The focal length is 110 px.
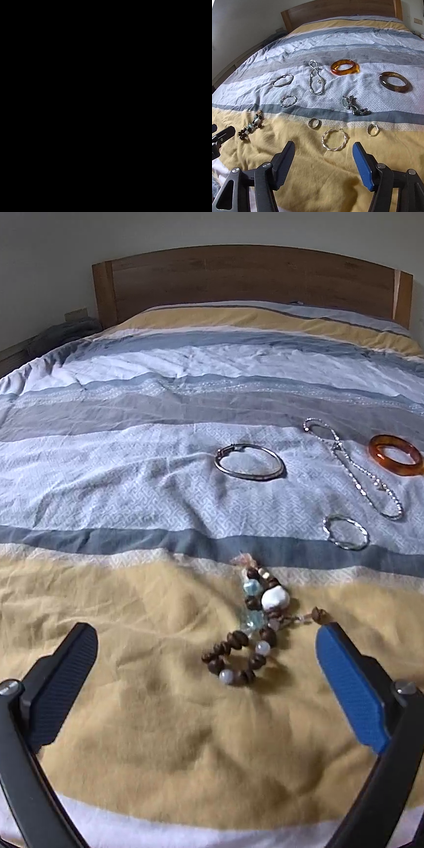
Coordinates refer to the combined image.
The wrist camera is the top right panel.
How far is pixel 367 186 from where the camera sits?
0.06 m

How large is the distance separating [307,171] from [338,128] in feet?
0.28

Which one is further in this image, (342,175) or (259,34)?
(259,34)

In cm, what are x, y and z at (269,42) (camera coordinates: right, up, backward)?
(-82.0, 109.4, -155.2)

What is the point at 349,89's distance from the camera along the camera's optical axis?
0.23m

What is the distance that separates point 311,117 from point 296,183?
0.390ft

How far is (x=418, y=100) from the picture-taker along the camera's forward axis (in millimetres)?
160

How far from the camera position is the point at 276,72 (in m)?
0.40

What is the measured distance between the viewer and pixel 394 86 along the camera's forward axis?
0.19m

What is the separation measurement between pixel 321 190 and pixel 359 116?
0.13 metres

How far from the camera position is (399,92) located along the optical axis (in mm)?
188

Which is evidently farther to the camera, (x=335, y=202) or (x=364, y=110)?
(x=364, y=110)

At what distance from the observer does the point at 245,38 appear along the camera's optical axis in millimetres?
1277

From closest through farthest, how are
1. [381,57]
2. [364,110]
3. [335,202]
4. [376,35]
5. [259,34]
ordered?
[335,202]
[364,110]
[381,57]
[376,35]
[259,34]

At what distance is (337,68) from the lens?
1.032 ft

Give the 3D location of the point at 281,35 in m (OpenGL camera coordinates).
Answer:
(-0.624, 1.213, -1.568)

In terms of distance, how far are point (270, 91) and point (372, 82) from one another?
0.909 ft
